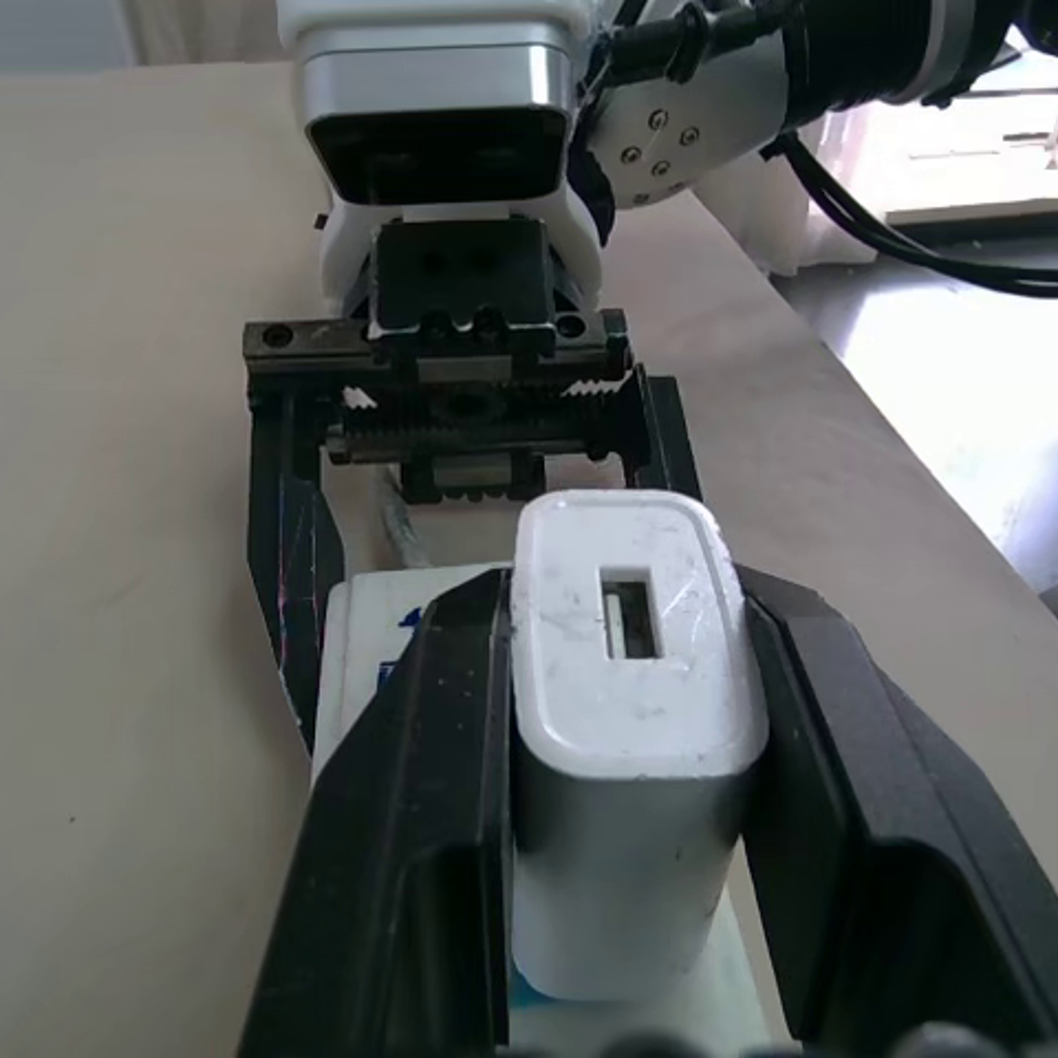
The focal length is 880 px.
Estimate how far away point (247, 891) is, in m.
0.154
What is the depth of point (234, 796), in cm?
16.7
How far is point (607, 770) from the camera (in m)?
0.071
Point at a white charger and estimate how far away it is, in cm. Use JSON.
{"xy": [620, 763], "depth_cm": 7.1}
